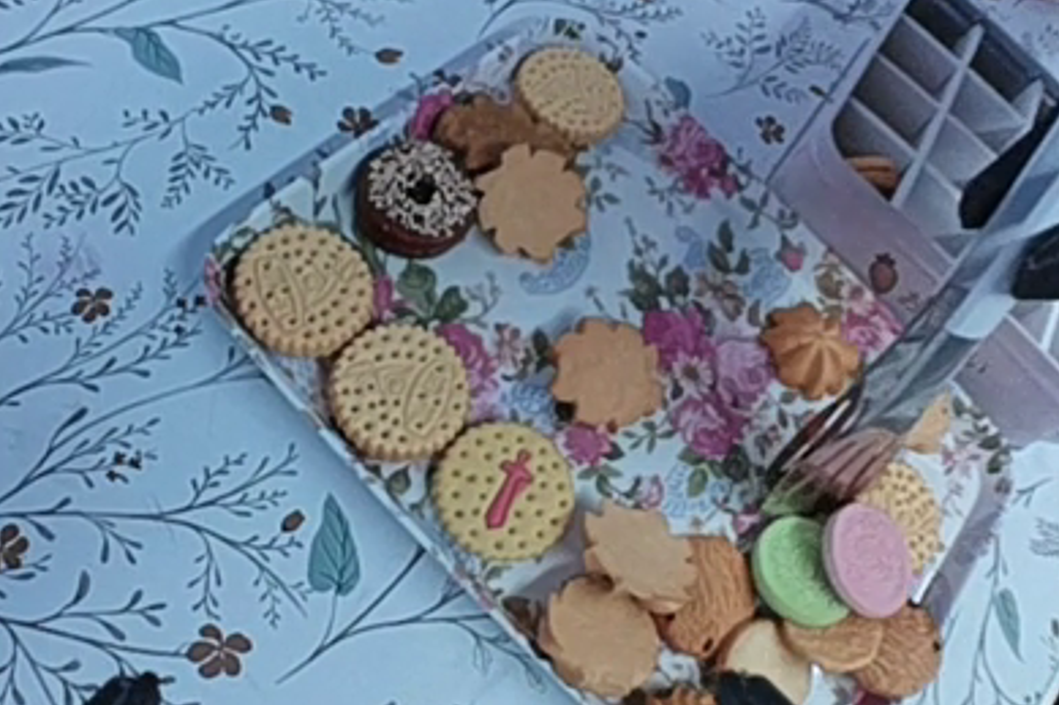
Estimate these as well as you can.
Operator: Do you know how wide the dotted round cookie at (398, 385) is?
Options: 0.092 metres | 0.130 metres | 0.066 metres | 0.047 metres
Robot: 0.047 metres
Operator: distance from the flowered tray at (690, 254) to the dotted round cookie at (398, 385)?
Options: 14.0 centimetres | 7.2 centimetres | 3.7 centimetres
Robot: 14.0 centimetres
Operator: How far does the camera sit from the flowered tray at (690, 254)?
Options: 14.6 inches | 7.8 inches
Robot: 14.6 inches
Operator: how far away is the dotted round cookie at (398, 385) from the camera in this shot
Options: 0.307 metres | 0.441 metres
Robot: 0.307 metres
